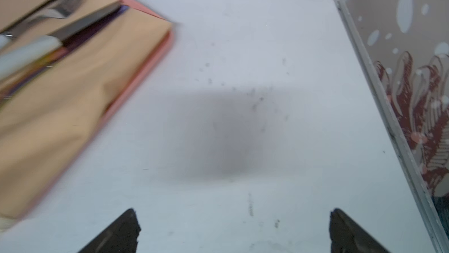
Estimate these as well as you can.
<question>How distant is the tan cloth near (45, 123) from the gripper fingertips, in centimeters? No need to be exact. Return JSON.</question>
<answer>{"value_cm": 20}</answer>
